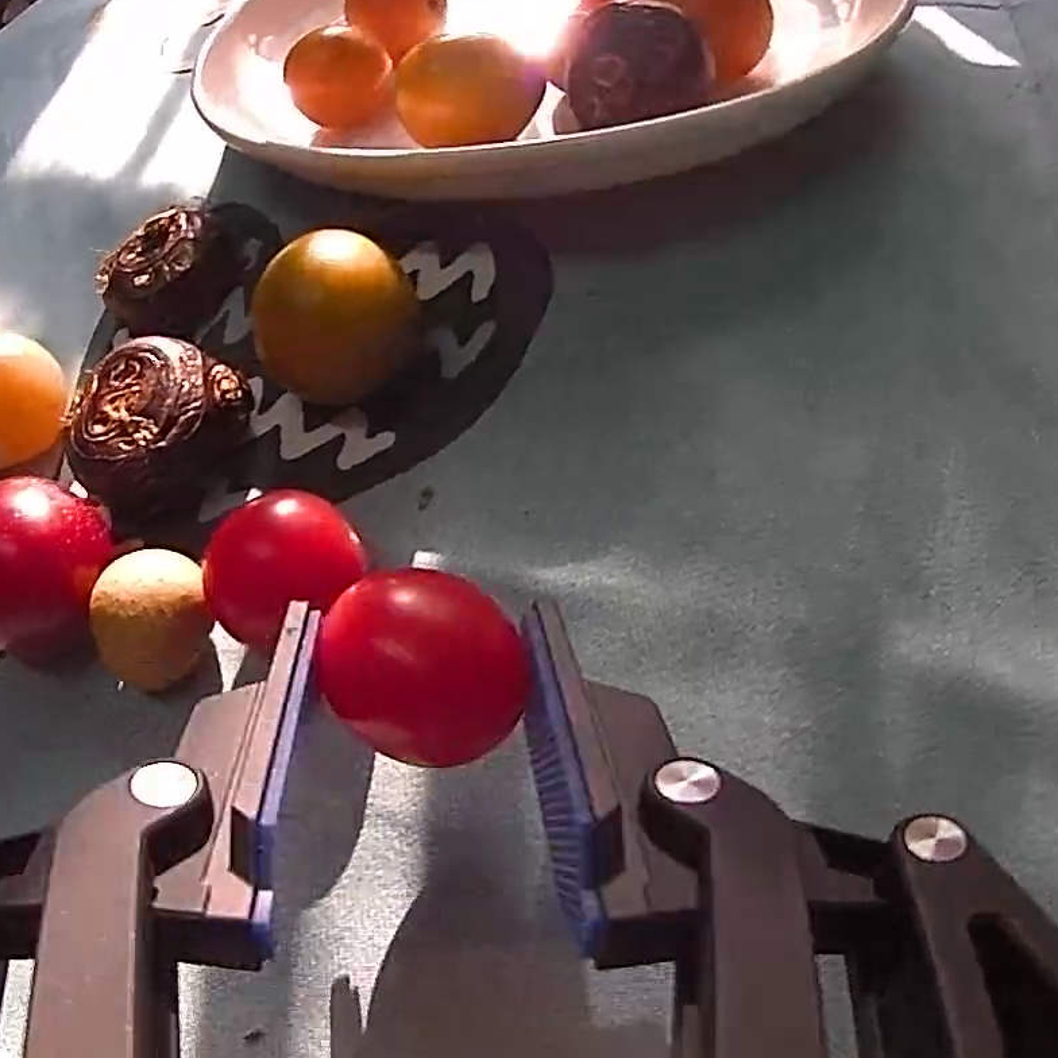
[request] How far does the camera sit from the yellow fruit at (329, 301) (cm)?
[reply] 17.8 centimetres
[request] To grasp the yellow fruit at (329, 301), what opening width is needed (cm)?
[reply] 3.9 centimetres
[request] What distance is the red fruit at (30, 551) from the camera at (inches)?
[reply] 6.1 inches
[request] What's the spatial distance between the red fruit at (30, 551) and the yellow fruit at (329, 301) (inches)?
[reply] 3.3 inches
